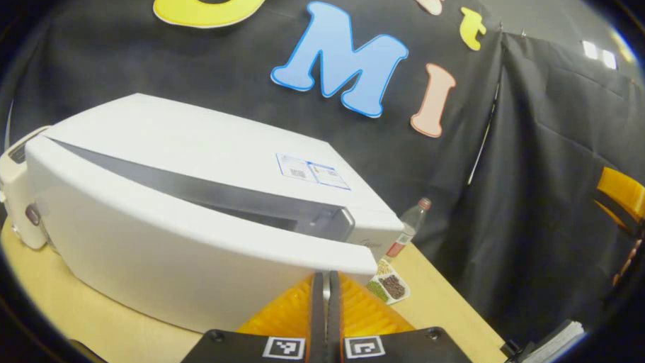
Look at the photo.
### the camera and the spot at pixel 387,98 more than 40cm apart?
Yes.

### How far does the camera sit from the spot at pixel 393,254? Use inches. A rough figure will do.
22in.

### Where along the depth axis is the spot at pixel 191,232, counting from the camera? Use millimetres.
108mm.

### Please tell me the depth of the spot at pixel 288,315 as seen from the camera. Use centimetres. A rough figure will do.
9cm.

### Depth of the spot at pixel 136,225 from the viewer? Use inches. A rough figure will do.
4in.

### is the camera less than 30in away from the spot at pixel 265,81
Yes.

